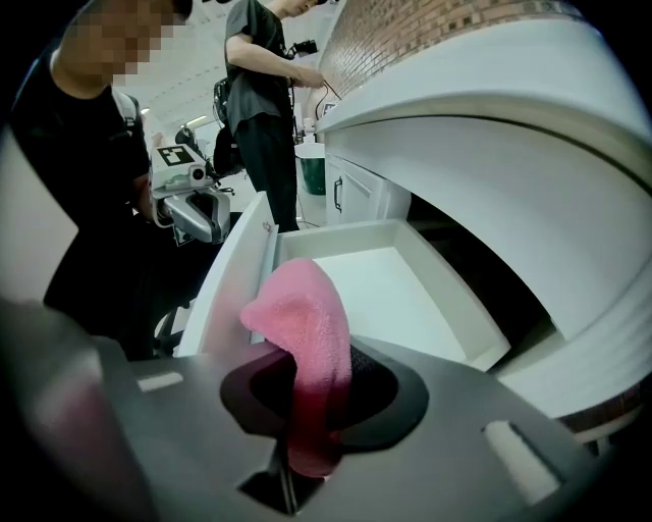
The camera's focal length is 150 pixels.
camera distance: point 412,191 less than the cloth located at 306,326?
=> No.
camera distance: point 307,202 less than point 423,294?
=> No.
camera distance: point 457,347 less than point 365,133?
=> Yes.
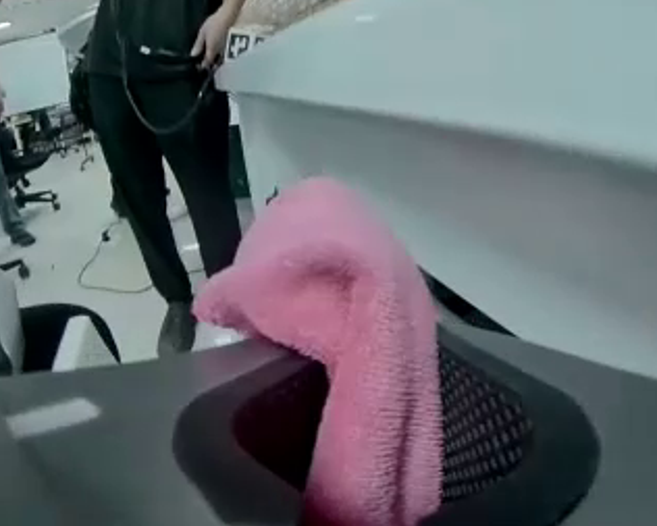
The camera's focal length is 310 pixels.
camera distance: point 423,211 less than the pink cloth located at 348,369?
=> No.
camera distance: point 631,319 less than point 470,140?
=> Yes.
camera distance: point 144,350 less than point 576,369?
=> No.
